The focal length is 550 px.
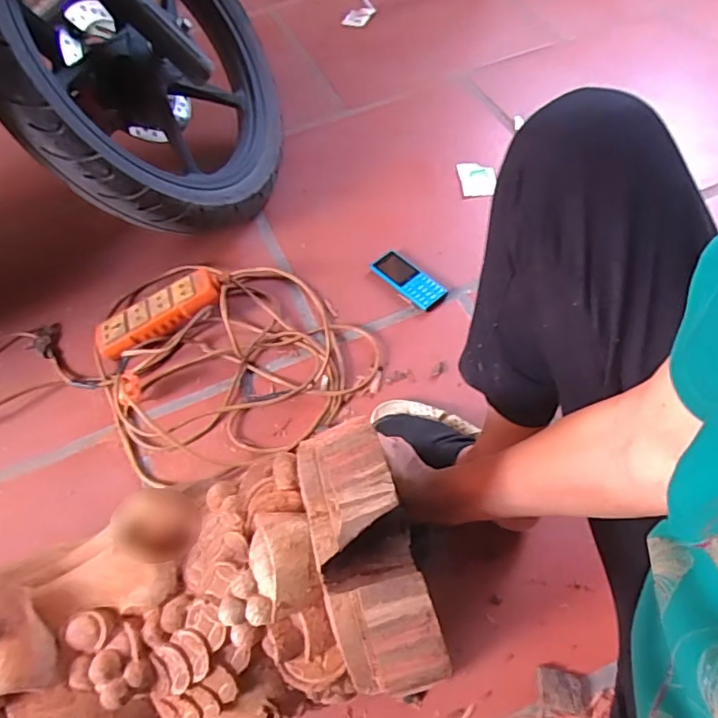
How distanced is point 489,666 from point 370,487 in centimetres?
32.3

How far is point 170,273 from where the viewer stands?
0.90m

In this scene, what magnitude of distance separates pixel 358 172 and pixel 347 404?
502 mm

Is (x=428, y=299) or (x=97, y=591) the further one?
(x=428, y=299)

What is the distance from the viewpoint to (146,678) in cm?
39.1

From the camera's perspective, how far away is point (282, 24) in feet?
4.09

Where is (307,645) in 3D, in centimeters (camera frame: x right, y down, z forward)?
(-3.6, 20.2, 38.7)

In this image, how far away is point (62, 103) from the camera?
2.175 ft

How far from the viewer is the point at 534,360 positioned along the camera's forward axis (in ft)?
1.50

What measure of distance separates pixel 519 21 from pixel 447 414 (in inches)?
40.78

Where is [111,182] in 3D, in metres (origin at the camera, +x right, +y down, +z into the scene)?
(-0.319, -0.228, 0.708)

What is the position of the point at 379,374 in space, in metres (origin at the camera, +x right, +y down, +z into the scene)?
(0.029, 0.022, 0.780)

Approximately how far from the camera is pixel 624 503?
373 mm

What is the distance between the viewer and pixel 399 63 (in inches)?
47.10

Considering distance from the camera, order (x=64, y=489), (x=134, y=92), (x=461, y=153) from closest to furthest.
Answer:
(x=64, y=489) < (x=134, y=92) < (x=461, y=153)

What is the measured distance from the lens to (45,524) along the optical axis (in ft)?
2.32

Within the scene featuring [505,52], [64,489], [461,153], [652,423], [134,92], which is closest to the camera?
[652,423]

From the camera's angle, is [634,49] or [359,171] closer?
[359,171]

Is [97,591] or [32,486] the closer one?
[97,591]

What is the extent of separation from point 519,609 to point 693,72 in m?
1.21

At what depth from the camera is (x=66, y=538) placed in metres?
0.69

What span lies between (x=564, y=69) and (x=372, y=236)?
2.287 ft

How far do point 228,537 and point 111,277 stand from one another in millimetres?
655
